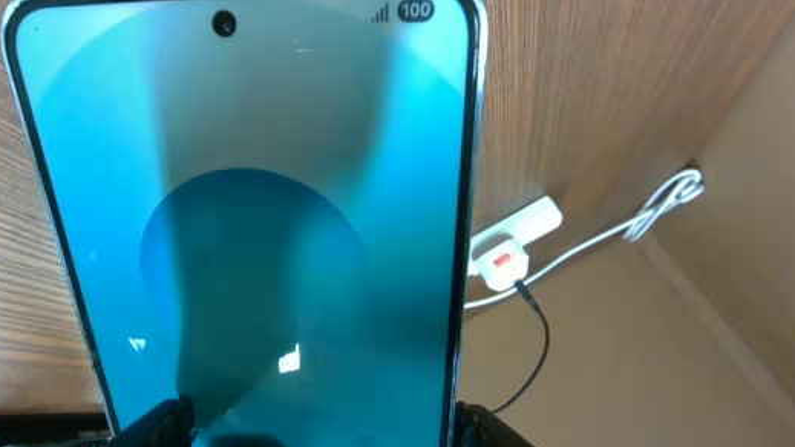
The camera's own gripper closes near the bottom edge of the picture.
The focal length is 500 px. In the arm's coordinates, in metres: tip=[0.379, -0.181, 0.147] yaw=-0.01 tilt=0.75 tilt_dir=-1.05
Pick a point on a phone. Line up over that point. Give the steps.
Phone: at (250, 110)
Where the gripper would land: (322, 426)
Error right in the image ≈ 0.007 m, after correcting for the viewing angle (in raw pixels, the point is left of the landing spot)
Error up in the image ≈ 0.045 m
Image right, in the arm's axes = (cos(yaw), sin(yaw)) = (cos(-0.01), sin(-0.01)) = (1.000, -0.010)
Image up, in the arm's axes = (-sin(yaw), cos(yaw)) = (0.010, 1.000)
Move = error right × image right + error up × image up = 0.007 × (1.000, -0.010) + 0.045 × (0.010, 1.000) = (0.007, 0.045) m
New position = tip + move = (0.379, -0.181) + (0.007, 0.045) = (0.386, -0.136) m
Length of the move = √(0.007² + 0.045²) = 0.046 m
Lined up before moving (within 0.02 m)? 0.046 ≥ 0.02, so no
